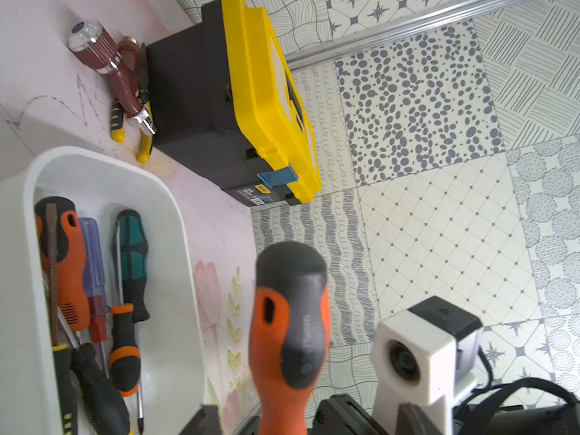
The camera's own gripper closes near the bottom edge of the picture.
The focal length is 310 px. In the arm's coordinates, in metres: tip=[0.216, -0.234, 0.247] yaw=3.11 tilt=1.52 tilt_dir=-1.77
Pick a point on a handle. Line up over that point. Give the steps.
Handle: at (287, 362)
Spot straight below the gripper: (289, 427)
Error right in the image ~ -0.019 m
Error up in the image ~ 0.008 m
Image right, in the arm's axes = (cos(yaw), sin(yaw)) = (cos(3.11), sin(3.11)) = (-1.000, 0.032)
Image up, in the arm's axes = (-sin(yaw), cos(yaw)) = (-0.032, -1.000)
Move = error right * image right + error up * image up = -0.019 * (-1.000, 0.032) + 0.008 * (-0.032, -1.000) = (0.019, -0.009) m
Target = tip + move = (0.216, -0.234) + (0.019, -0.009) = (0.235, -0.243) m
Length of the move = sqrt(0.019**2 + (-0.009)**2) = 0.021 m
Lined up to begin with (within 0.02 m)? 0.021 >= 0.02, so no
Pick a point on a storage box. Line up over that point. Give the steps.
Storage box: at (14, 275)
Spot straight below the gripper: (289, 427)
Error right in the image ~ -0.030 m
Error up in the image ~ 0.096 m
Image right, in the arm's axes = (cos(yaw), sin(yaw)) = (cos(3.11), sin(3.11)) = (-1.000, 0.032)
Image up, in the arm's axes = (-sin(yaw), cos(yaw)) = (-0.032, -1.000)
Move = error right * image right + error up * image up = -0.030 * (-1.000, 0.032) + 0.096 * (-0.032, -1.000) = (0.027, -0.097) m
Target = tip + move = (0.216, -0.234) + (0.027, -0.097) = (0.243, -0.331) m
Length of the move = sqrt(0.027**2 + (-0.097)**2) = 0.101 m
Lined up to begin with (within 0.02 m)? 0.101 >= 0.02, so no
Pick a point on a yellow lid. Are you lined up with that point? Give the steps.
Yellow lid: at (245, 104)
Spot straight below the gripper: (289, 427)
Error right in the image ~ -0.027 m
Error up in the image ~ 0.347 m
Image right, in the arm's axes = (cos(yaw), sin(yaw)) = (cos(3.11), sin(3.11)) = (-1.000, 0.032)
Image up, in the arm's axes = (-sin(yaw), cos(yaw)) = (-0.032, -1.000)
Move = error right * image right + error up * image up = -0.027 * (-1.000, 0.032) + 0.347 * (-0.032, -1.000) = (0.016, -0.348) m
Target = tip + move = (0.216, -0.234) + (0.016, -0.348) = (0.232, -0.582) m
Length of the move = sqrt(0.016**2 + (-0.348)**2) = 0.348 m
Lined up (within 0.02 m)? 0.348 >= 0.02, so no
